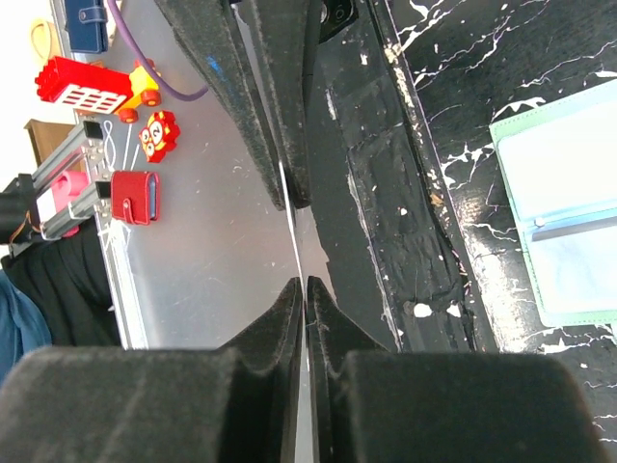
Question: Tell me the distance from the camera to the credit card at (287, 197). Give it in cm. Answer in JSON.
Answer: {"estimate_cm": 11.6}

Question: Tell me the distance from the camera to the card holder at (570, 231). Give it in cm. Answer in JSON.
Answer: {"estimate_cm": 26.1}

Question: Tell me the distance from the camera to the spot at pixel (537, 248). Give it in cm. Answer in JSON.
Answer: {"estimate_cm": 27.4}

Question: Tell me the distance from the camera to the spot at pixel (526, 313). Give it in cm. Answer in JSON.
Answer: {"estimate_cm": 29.0}

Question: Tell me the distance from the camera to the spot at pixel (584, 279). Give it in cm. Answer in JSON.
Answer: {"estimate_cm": 25.8}

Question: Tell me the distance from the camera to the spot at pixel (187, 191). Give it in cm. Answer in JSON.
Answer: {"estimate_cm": 52.1}

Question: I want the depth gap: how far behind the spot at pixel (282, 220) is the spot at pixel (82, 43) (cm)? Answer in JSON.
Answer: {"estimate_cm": 17.2}

